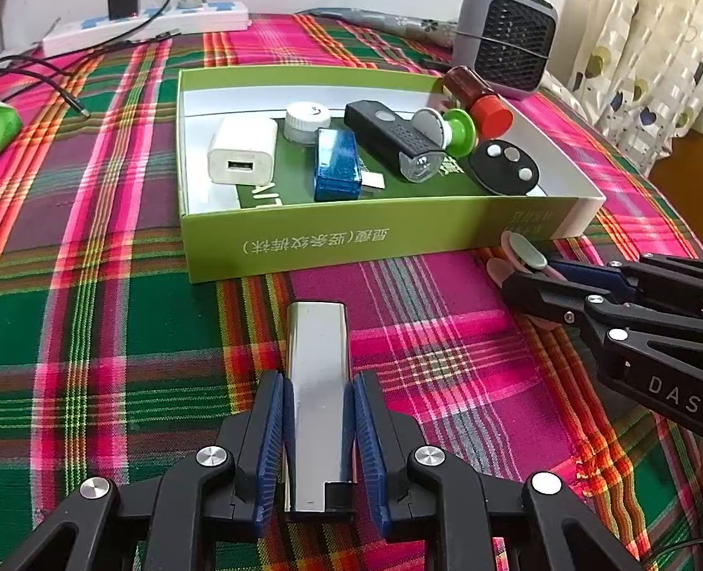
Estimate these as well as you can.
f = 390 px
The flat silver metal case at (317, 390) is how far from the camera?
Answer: 11.7 centimeters.
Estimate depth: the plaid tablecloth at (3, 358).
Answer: 10.2 centimeters.
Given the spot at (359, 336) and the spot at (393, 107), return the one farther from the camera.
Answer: The spot at (393, 107).
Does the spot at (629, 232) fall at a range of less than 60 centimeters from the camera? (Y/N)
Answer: Y.
